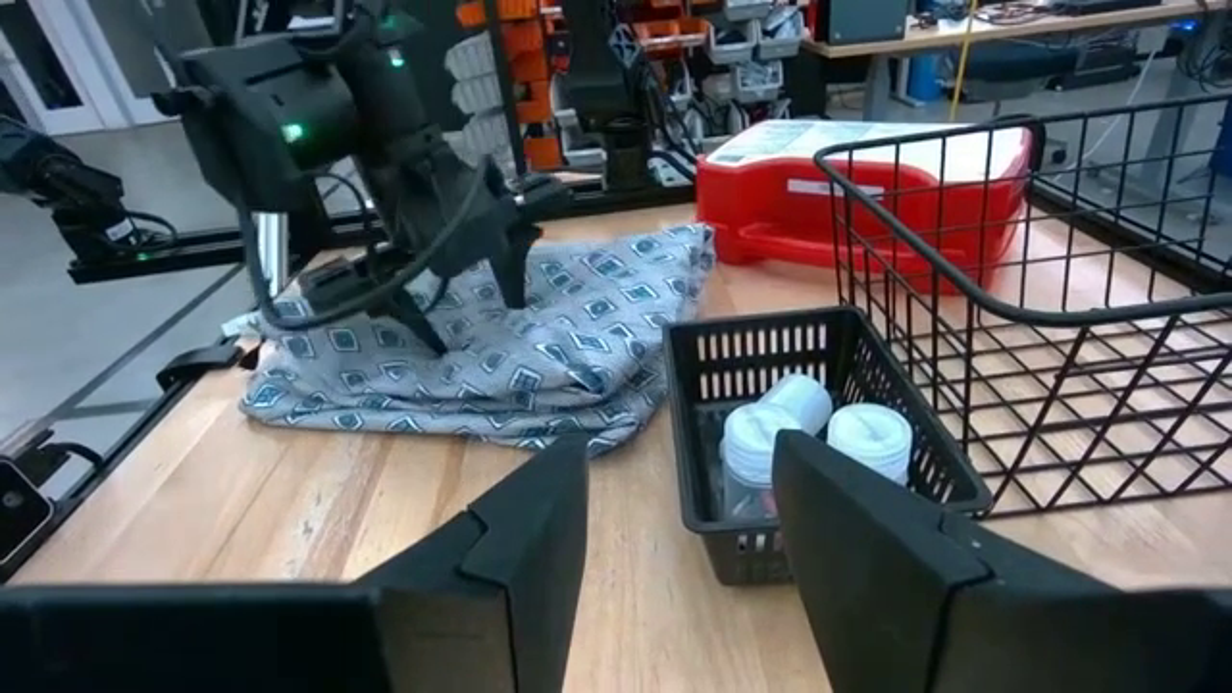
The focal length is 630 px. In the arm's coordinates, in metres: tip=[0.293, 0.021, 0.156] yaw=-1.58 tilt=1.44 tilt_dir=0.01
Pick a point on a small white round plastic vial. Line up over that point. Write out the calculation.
Small white round plastic vial: pixel (755, 424)
Spot straight below the gripper: below the picture
Offset right in the picture: about 0.035 m
Offset up in the picture: about 0.135 m
Picture right, in the arm's axes = (cos(yaw), sin(yaw)) = (cos(-1.58), sin(-1.58)) = (-0.009, -1.000)
Picture up, in the arm's axes = (-sin(yaw), cos(yaw)) = (1.000, -0.009)
Move = offset right * picture right + offset up * picture up = 0.035 * (-0.009, -1.000) + 0.135 * (1.000, -0.009) = (0.135, -0.036) m
New position = tip + move = (0.293, 0.021) + (0.135, -0.036) = (0.428, -0.015) m
Distance to move = sqrt(0.135^2 + (-0.036)^2) = 0.140 m
Already lined up (within 0.02 m)? 0.140 >= 0.02, so no
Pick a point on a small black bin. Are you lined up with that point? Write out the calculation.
Small black bin: pixel (734, 355)
Spot straight below the gripper: below the picture
Offset right in the picture: about 0.041 m
Offset up in the picture: about 0.238 m
Picture right, in the arm's axes = (cos(yaw), sin(yaw)) = (cos(-1.58), sin(-1.58)) = (-0.009, -1.000)
Picture up, in the arm's axes = (-sin(yaw), cos(yaw)) = (1.000, -0.009)
Move = offset right * picture right + offset up * picture up = 0.041 * (-0.009, -1.000) + 0.238 * (1.000, -0.009) = (0.238, -0.043) m
New position = tip + move = (0.293, 0.021) + (0.238, -0.043) = (0.531, -0.022) m
Distance to move = sqrt(0.238^2 + (-0.043)^2) = 0.242 m
Lined up (within 0.02 m)? 0.242 >= 0.02, so no
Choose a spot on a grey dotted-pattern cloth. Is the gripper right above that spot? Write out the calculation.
Grey dotted-pattern cloth: pixel (549, 368)
Spot straight below the gripper: below the picture
Offset right in the picture: about -0.067 m
Offset up in the picture: about 0.234 m
Picture right, in the arm's axes = (cos(yaw), sin(yaw)) = (cos(-1.58), sin(-1.58)) = (-0.009, -1.000)
Picture up, in the arm's axes = (-sin(yaw), cos(yaw)) = (1.000, -0.009)
Move = offset right * picture right + offset up * picture up = -0.067 * (-0.009, -1.000) + 0.234 * (1.000, -0.009) = (0.235, 0.065) m
New position = tip + move = (0.293, 0.021) + (0.235, 0.065) = (0.528, 0.086) m
Distance to move = sqrt(0.235^2 + 0.065^2) = 0.244 m
Lined up (within 0.02 m)? 0.244 >= 0.02, so no
